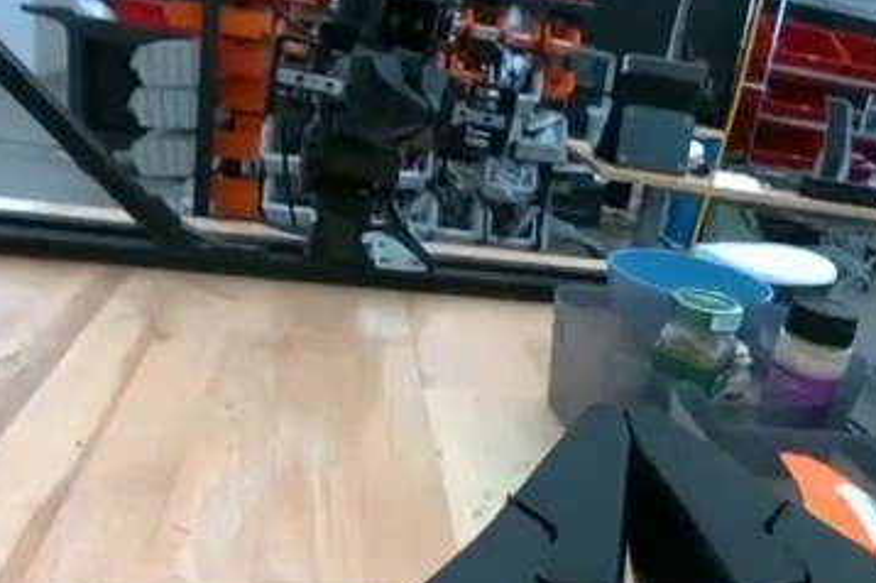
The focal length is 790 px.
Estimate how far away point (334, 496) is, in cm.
37.6
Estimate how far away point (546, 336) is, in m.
0.608
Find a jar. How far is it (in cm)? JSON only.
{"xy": [693, 351], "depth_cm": 48.0}
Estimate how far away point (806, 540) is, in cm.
6.6
